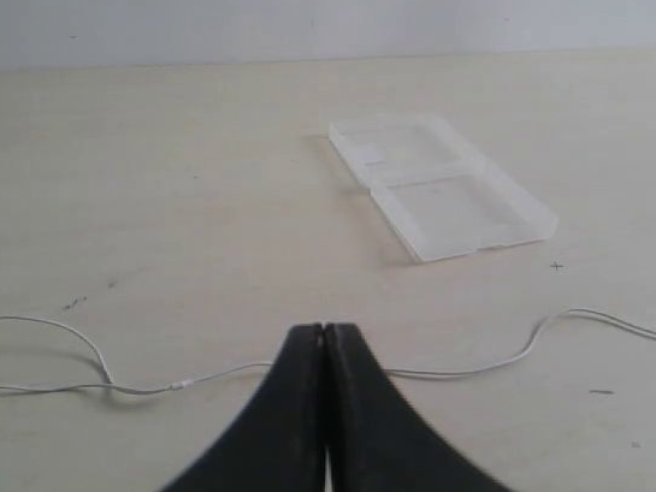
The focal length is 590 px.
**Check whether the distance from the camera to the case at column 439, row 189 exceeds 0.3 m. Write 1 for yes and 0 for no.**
1

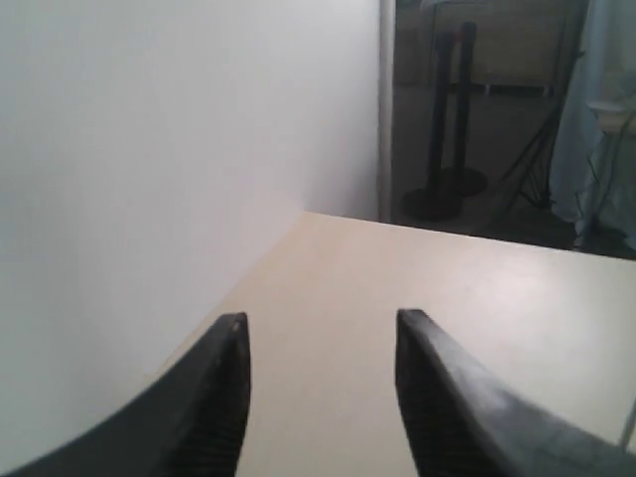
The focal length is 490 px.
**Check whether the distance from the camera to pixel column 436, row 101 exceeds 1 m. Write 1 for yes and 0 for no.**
1

